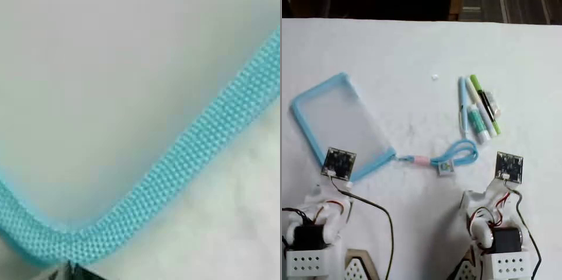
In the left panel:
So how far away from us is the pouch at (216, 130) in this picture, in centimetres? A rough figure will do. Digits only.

14

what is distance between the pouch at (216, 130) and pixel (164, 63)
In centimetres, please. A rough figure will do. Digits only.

4

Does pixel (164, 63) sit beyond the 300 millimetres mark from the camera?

No

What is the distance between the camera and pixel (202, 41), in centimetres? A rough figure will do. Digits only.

17

